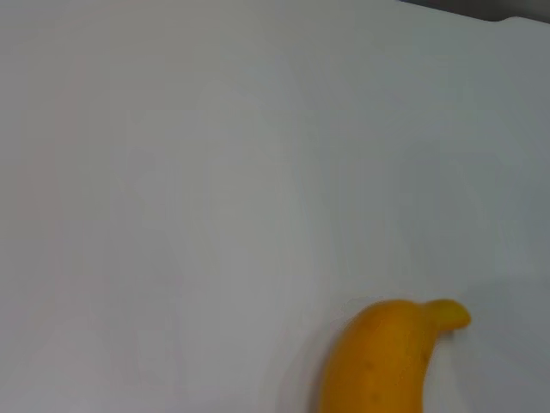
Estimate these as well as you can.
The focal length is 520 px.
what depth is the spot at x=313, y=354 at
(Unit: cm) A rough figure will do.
26

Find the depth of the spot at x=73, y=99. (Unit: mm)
301

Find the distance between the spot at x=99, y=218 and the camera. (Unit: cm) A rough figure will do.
27

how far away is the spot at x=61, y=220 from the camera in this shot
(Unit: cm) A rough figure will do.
26

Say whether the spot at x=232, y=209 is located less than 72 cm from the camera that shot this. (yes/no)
yes

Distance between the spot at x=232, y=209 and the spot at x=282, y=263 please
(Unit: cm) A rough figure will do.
4

